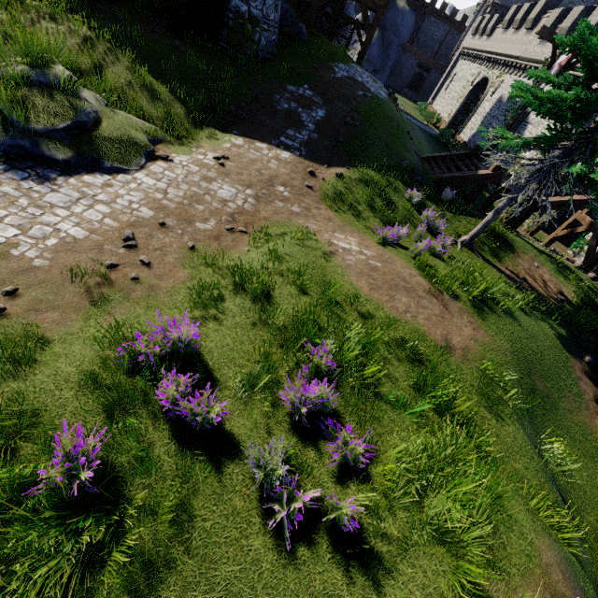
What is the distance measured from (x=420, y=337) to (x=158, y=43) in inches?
588

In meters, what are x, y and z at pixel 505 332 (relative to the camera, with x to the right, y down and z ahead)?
(5.35, 0.86, 7.73)

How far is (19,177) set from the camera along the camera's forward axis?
21.1 ft

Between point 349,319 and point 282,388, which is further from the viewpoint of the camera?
point 349,319

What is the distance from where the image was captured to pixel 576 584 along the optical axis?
144 inches

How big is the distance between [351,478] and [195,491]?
1940 mm

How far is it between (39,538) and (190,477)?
139cm

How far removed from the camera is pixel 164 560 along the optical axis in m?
3.19

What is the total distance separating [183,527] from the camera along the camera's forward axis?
3.38m

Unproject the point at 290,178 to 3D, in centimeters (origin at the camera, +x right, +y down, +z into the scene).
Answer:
(-31, -423, 1052)

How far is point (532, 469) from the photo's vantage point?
16.3 feet

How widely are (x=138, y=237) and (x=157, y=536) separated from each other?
18.0 feet

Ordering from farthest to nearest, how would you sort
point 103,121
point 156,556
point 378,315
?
point 103,121 > point 378,315 > point 156,556

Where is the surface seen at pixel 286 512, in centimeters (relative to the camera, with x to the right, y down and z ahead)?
(-14, 237, 332)

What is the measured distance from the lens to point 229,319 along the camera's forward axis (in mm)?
5574

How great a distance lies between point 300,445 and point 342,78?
700 inches

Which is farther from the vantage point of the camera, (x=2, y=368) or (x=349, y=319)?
(x=349, y=319)

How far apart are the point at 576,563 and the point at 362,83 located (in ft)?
63.9

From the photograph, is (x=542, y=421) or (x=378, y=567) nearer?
(x=378, y=567)

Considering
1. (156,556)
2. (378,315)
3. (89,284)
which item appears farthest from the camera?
(378,315)

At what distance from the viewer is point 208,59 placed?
42.9 ft

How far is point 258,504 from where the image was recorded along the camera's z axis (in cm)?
360

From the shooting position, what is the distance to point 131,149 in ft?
27.0
